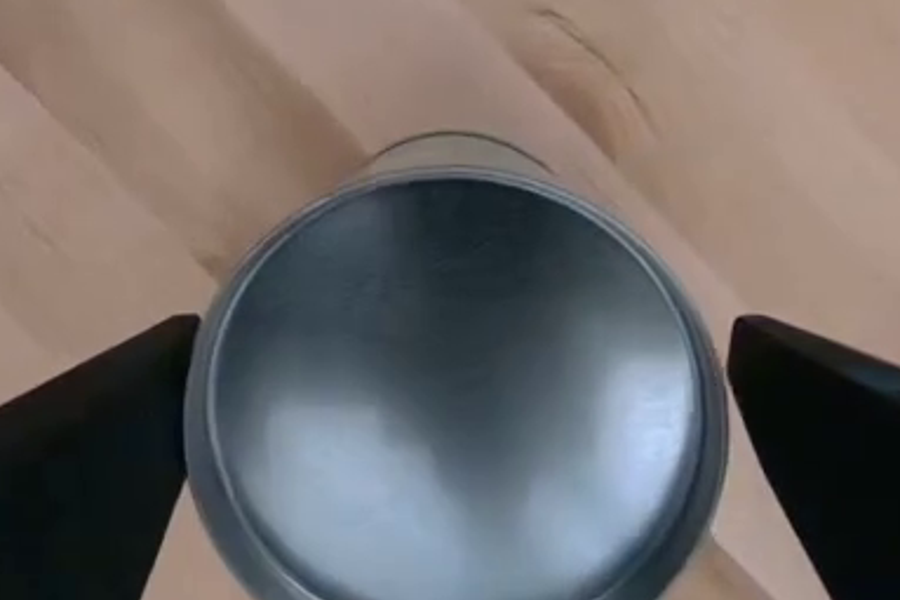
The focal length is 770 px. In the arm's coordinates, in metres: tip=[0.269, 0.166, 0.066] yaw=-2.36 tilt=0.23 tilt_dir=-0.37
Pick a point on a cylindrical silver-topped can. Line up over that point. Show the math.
Cylindrical silver-topped can: pixel (457, 422)
Spot straight below the gripper: (478, 341)
Gap right in the image: about -0.003 m
Gap up in the image: about -0.006 m
Image right, in the arm's axes = (cos(yaw), sin(yaw)) = (cos(-2.36), sin(-2.36)) = (-0.710, -0.704)
Image up, in the arm's axes = (-sin(yaw), cos(yaw)) = (0.704, -0.710)
Move = gap right * image right + gap up * image up = -0.003 * (-0.710, -0.704) + (-0.006) * (0.704, -0.710) = (-0.002, 0.006) m
New position = tip + move = (0.269, 0.166) + (-0.002, 0.006) = (0.267, 0.172) m
Length of the move = sqrt((-0.002)^2 + 0.006^2) = 0.006 m
Already lined up (within 0.02 m)? 0.006 < 0.02, so yes
